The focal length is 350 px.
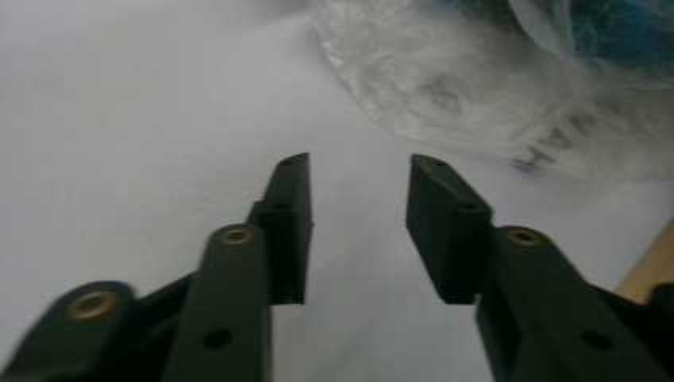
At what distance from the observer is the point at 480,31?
0.21 meters

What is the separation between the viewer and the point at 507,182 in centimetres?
17.2

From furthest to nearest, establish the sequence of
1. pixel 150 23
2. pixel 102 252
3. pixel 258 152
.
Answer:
pixel 150 23
pixel 258 152
pixel 102 252

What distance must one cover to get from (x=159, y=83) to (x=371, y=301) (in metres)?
0.16

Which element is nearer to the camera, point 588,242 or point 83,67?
point 588,242

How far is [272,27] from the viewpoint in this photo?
22.4 centimetres

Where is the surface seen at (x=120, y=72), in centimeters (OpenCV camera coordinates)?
(-12.2, -6.7, 19.2)

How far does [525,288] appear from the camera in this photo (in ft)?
0.20

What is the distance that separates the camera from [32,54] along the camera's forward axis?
19.5 centimetres

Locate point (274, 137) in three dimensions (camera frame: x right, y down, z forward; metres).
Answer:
(-0.032, -0.027, 0.177)

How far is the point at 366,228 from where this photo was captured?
153mm

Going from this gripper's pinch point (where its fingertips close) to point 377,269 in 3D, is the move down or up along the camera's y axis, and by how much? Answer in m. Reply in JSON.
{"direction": "down", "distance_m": 0.025}

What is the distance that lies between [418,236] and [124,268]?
0.375 ft

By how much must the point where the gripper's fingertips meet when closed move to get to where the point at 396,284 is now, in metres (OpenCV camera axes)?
(0.015, 0.030, 0.027)

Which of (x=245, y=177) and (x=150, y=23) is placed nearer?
(x=245, y=177)

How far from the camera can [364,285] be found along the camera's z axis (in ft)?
0.46

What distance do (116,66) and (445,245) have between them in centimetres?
20.6

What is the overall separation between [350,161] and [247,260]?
0.11 m

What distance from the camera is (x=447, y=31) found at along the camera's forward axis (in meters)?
0.21

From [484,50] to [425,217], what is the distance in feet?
0.49

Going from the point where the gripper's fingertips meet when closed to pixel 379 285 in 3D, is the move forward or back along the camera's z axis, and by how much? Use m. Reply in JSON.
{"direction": "forward", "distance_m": 0.026}

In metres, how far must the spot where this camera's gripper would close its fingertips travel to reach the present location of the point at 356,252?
0.04

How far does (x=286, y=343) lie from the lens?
0.12 metres

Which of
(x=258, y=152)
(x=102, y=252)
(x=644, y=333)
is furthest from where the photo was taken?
(x=258, y=152)

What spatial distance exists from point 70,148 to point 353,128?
138 millimetres

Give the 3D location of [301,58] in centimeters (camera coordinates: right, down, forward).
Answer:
(-2.2, -8.2, 21.2)

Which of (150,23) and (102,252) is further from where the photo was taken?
(150,23)
